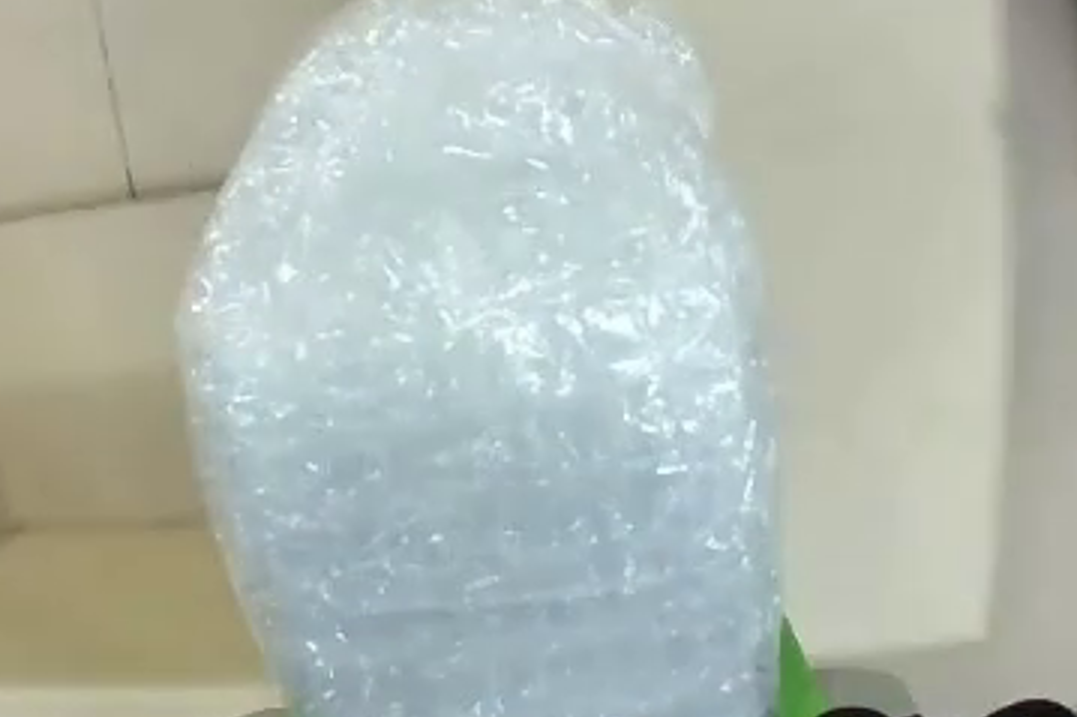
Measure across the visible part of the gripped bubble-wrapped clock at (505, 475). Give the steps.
Real size: about 5.3 cm
Edge pixels: (208, 500), (773, 454)
Size in pixels = sqrt((773 - 208)^2 + (500 - 454)^2) = 567 px
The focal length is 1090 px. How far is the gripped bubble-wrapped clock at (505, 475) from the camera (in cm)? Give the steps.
Distance from the camera = focal length * real size / size in pixels = 1090 * 5.3 / 567 = 10.2 cm
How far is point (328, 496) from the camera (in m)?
0.096
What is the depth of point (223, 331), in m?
0.092
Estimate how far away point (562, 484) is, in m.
0.095
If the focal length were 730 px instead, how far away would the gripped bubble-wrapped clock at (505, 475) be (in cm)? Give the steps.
Distance from the camera = focal length * real size / size in pixels = 730 * 5.3 / 567 = 6.8 cm
